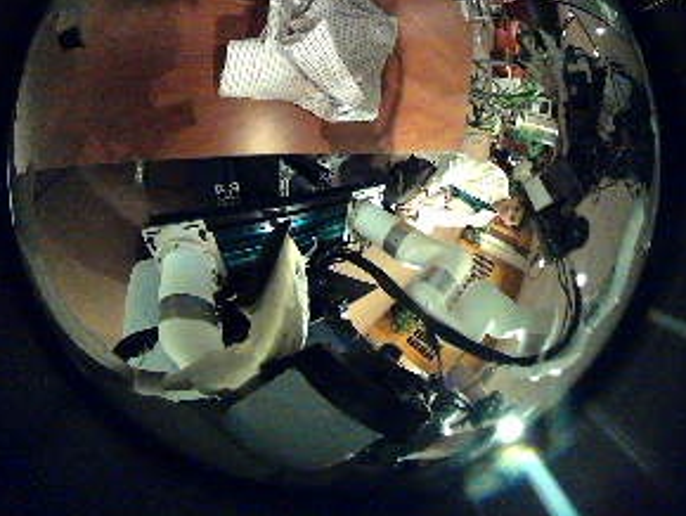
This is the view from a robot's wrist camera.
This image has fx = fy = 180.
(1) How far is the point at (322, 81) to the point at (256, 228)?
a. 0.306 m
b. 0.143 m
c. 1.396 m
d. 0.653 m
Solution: a
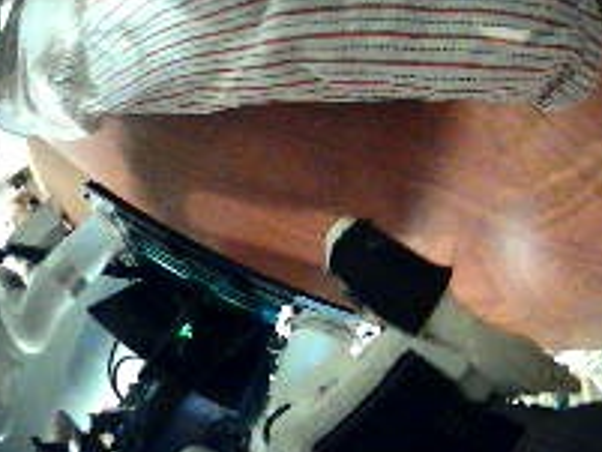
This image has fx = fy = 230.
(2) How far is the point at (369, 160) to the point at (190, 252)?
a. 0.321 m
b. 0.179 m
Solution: a
